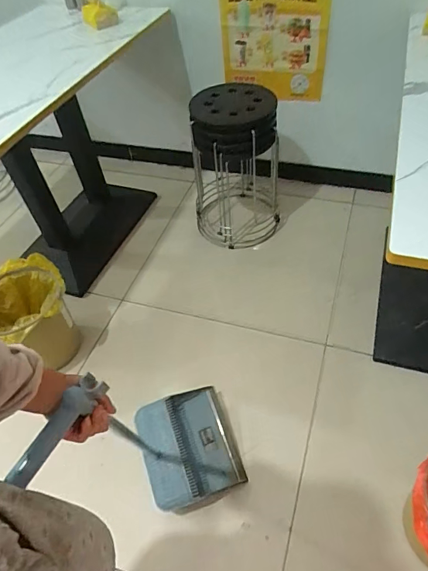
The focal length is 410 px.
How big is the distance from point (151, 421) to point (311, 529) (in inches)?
19.51

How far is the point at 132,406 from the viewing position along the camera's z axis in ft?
4.43

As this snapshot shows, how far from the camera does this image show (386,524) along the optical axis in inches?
40.20

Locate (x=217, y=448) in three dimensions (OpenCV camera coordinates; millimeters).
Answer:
(11, 465, 1158)

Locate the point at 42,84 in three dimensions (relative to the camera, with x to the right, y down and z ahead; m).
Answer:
(-0.482, -0.565, 1.159)

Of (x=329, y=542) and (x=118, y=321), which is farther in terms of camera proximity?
(x=118, y=321)

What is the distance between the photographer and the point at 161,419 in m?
1.14

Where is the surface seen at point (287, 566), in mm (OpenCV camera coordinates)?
(177, 671, 965)

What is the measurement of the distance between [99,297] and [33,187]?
474 mm

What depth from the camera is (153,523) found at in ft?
3.38

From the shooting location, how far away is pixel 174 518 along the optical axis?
41.01 inches

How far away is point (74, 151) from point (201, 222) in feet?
2.80

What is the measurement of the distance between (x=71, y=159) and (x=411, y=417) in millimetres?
1851

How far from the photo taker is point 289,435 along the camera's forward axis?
1217 mm

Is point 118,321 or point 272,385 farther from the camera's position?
point 118,321

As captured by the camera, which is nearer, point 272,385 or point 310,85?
point 272,385

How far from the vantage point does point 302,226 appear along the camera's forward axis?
1685 mm

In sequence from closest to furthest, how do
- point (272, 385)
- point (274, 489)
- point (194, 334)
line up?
point (274, 489), point (272, 385), point (194, 334)

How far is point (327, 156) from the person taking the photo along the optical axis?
5.643ft

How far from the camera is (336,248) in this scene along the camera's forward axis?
5.273ft

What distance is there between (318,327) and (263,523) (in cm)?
70.8

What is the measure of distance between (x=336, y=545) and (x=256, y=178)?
4.502 ft

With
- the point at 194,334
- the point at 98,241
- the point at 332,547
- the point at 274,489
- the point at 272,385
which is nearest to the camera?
the point at 332,547
